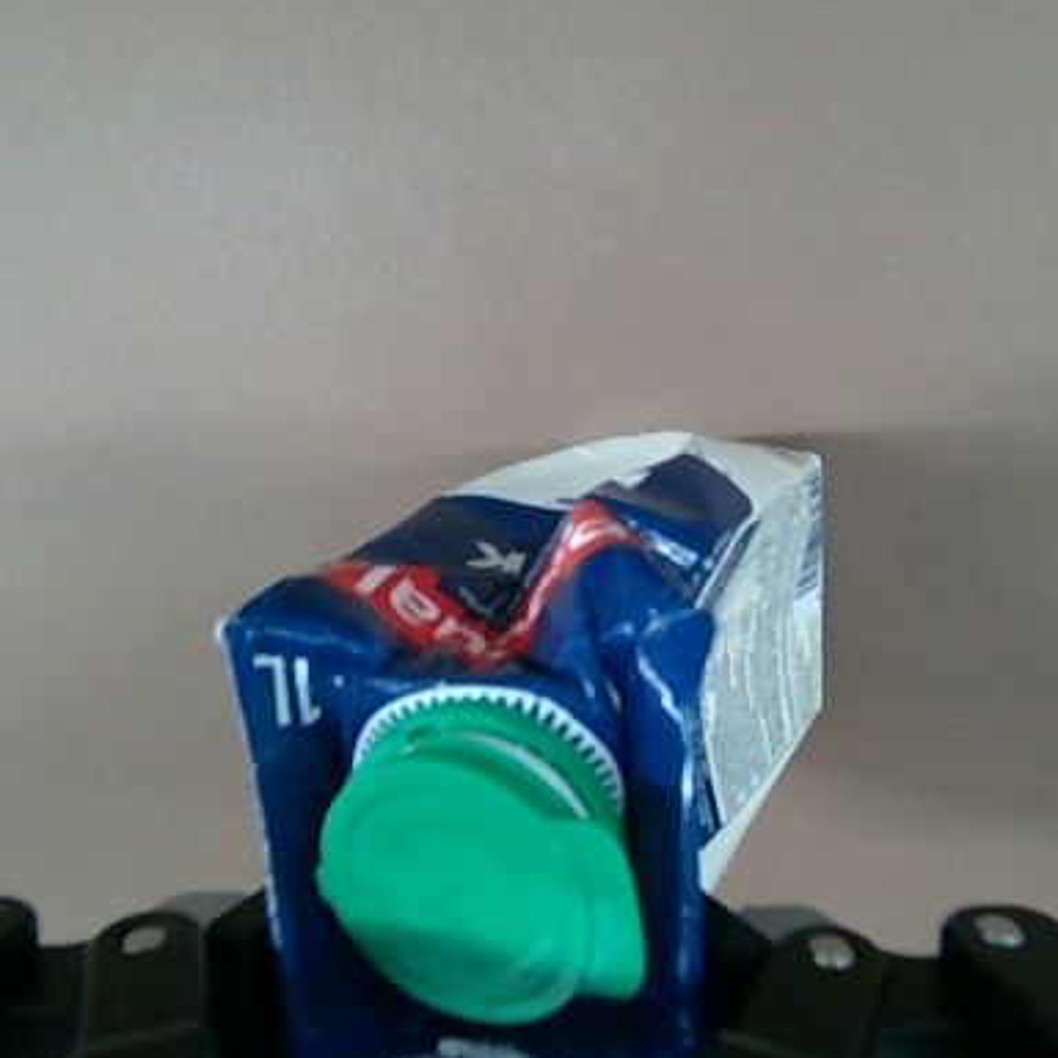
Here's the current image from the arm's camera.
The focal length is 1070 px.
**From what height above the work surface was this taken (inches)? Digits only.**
11.2

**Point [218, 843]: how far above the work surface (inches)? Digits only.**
0.0

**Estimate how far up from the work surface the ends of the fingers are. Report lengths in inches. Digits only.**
5.5

